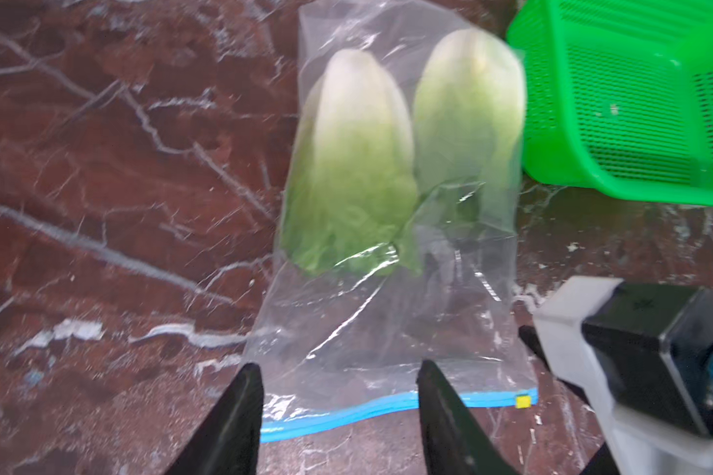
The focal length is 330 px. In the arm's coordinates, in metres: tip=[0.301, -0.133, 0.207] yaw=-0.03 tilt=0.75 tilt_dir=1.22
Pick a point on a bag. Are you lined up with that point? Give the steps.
Bag: at (421, 79)
Where the gripper would land if lowered straight down: (277, 313)
Error right in the image: about 0.110 m
Error up in the image: about 0.184 m
Image right, in the arm's axes = (cos(yaw), sin(yaw)) = (cos(-0.03), sin(-0.03)) = (1.000, -0.030)
Image up, in the arm's axes = (-sin(yaw), cos(yaw)) = (0.030, 1.000)
Move = error right * image right + error up * image up = 0.110 * (1.000, -0.030) + 0.184 * (0.030, 1.000) = (0.116, 0.181) m
Target = tip + move = (0.301, -0.133) + (0.116, 0.181) = (0.417, 0.048) m
Distance to move = sqrt(0.116^2 + 0.181^2) = 0.215 m
Lined up (within 0.02 m)? 0.215 >= 0.02, so no
